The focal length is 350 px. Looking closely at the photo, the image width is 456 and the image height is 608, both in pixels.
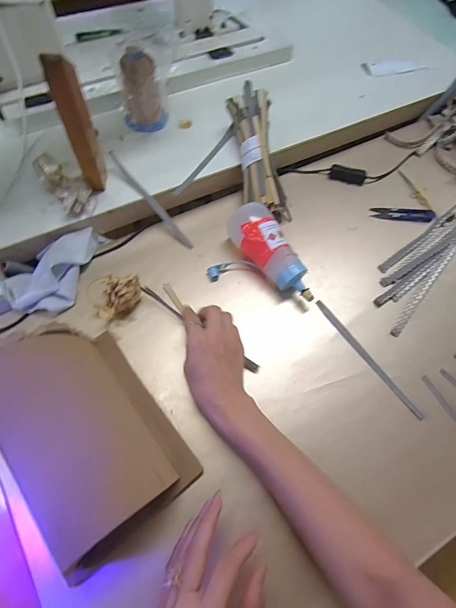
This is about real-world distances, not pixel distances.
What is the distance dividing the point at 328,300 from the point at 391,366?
118 mm

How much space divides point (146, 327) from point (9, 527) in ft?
0.825

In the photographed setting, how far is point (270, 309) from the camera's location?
49.3 cm

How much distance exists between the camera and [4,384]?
1.064 feet

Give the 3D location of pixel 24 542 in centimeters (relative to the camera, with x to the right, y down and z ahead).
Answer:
(-20.5, 24.0, 34.9)

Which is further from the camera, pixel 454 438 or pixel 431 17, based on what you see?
pixel 431 17

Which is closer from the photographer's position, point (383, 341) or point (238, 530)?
point (238, 530)

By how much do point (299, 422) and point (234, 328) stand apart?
135 mm

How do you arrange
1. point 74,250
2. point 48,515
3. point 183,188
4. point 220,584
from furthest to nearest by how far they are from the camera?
point 183,188, point 74,250, point 48,515, point 220,584

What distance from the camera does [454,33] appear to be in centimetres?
77.5

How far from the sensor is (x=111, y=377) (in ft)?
1.285

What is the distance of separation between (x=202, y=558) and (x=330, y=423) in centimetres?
20.2

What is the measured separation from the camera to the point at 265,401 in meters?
0.428

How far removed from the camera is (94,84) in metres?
0.594

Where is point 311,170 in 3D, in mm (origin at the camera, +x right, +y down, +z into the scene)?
(144, -231, 599)

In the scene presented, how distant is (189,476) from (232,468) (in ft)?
0.163

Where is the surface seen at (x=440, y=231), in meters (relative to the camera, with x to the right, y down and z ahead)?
(0.336, -0.114, 0.548)

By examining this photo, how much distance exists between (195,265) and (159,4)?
1.917 ft

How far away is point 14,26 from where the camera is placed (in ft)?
1.662

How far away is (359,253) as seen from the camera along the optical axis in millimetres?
531

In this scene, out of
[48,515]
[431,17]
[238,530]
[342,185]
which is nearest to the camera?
[48,515]

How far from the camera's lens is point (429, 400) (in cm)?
43.4
